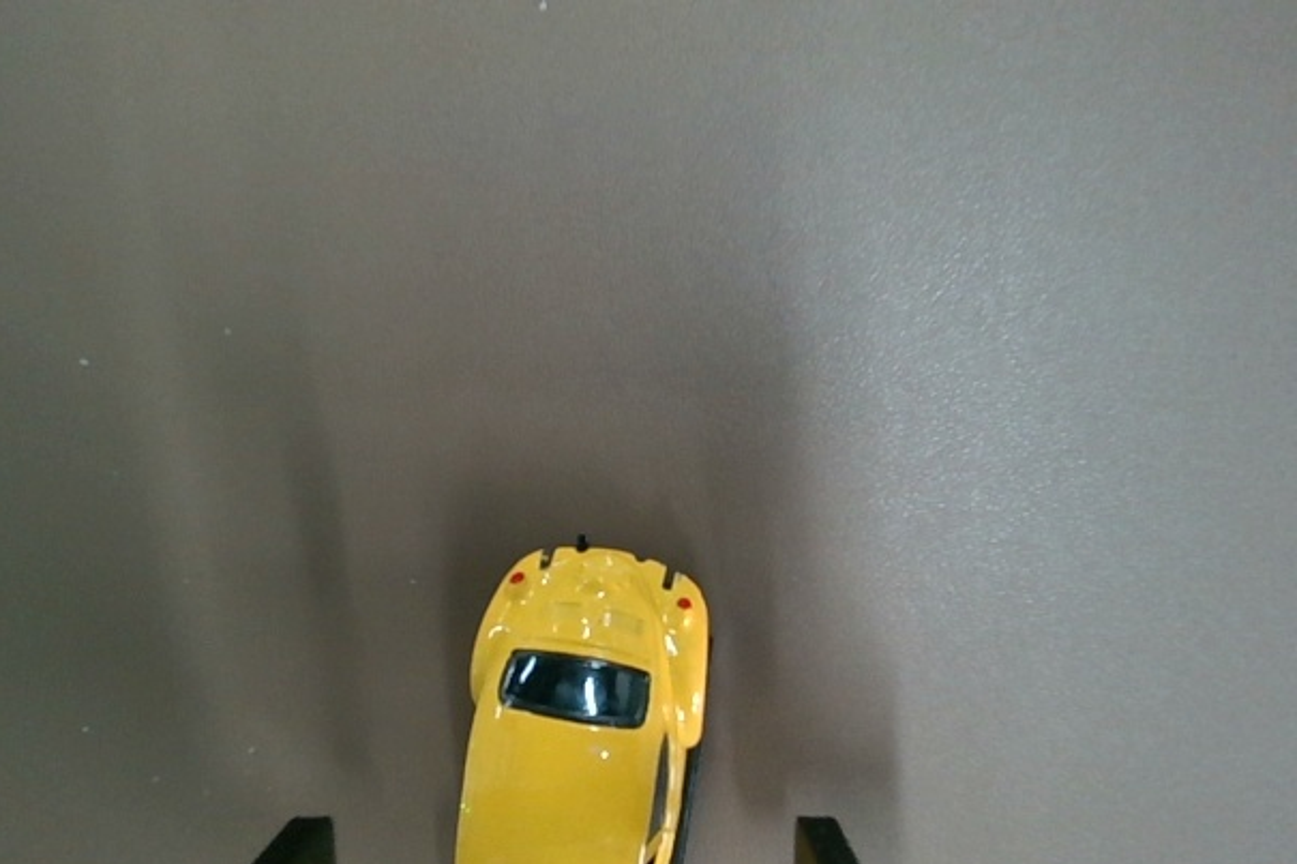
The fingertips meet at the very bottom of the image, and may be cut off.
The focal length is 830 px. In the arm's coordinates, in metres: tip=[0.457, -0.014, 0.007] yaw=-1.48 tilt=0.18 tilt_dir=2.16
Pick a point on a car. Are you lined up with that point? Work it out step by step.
Car: at (575, 805)
Going straight down, the gripper lands at: (565, 838)
Offset right in the picture: about 0.006 m
Offset up in the picture: about 0.018 m
Picture right, in the arm's axes = (cos(yaw), sin(yaw)) = (cos(-1.48), sin(-1.48)) = (0.091, -0.996)
Picture up, in the arm's axes = (-sin(yaw), cos(yaw)) = (0.996, 0.091)
Move = offset right * picture right + offset up * picture up = 0.006 * (0.091, -0.996) + 0.018 * (0.996, 0.091) = (0.018, -0.004) m
New position = tip + move = (0.457, -0.014) + (0.018, -0.004) = (0.475, -0.018) m
Distance to move = sqrt(0.018^2 + (-0.004)^2) = 0.018 m
Lined up (within 0.02 m)? 0.018 < 0.02, so yes
